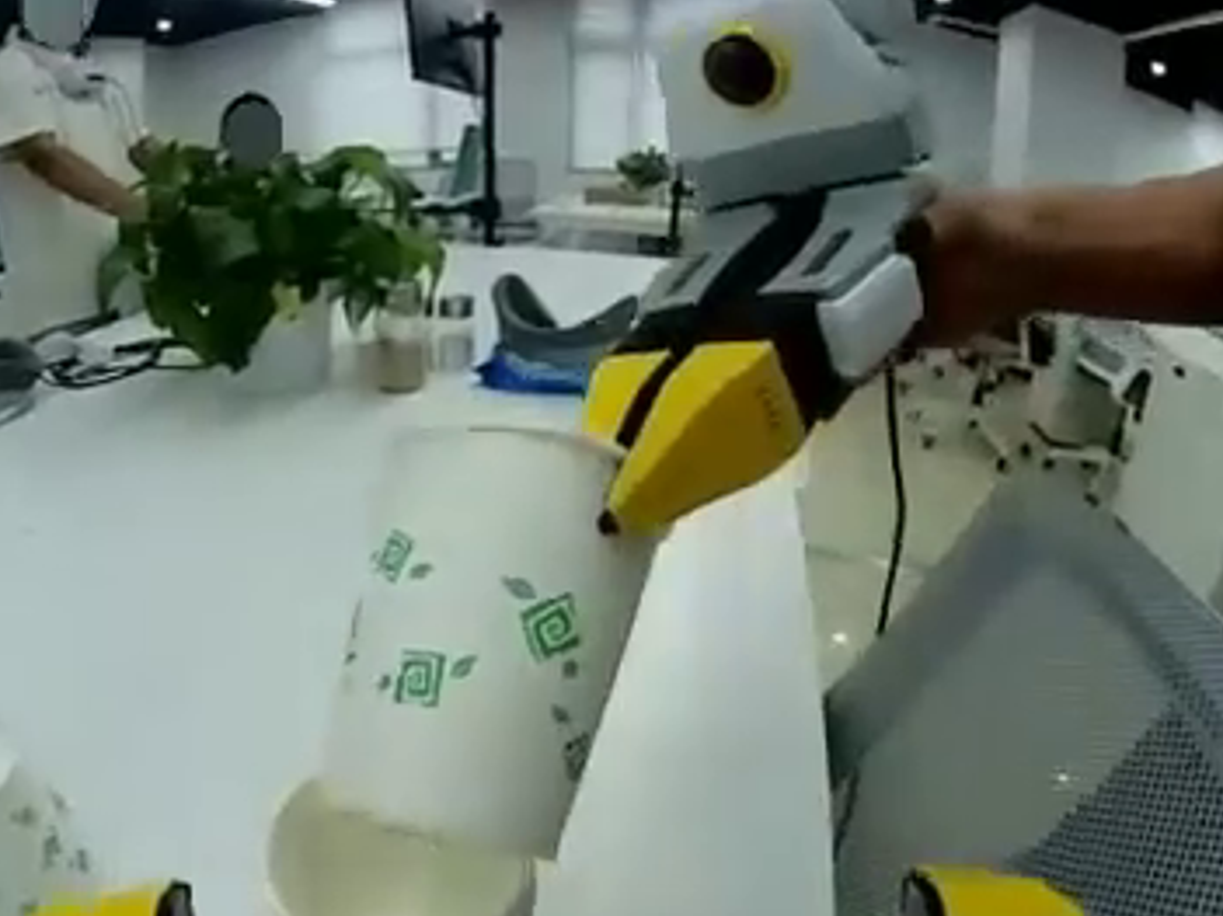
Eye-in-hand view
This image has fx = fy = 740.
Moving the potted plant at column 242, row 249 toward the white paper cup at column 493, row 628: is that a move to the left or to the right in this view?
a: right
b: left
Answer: a
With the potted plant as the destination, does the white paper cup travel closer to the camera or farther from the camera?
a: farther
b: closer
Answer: a
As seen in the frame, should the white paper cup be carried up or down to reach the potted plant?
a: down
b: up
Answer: b
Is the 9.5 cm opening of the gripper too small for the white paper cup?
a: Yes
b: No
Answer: b
